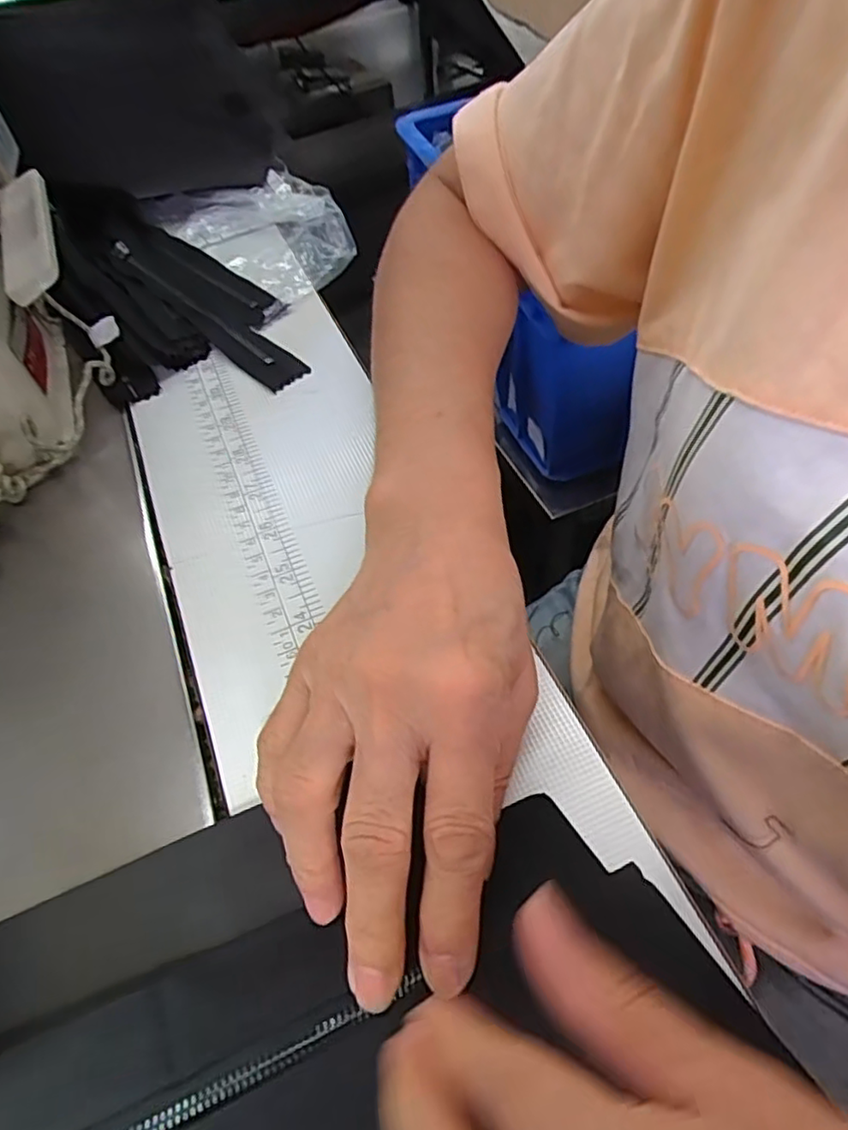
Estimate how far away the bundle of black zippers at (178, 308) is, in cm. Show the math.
Endpoints: (48, 187), (309, 372)
Real size ~ 18.4 cm
Size in pixels = sqrt((309 - 48)**2 + (372 - 187)**2) = 320 px
Focal length ~ 640 px
Distance from the camera = focal length * real size / size in pixels = 640 * 18.4 / 320 = 36.8 cm
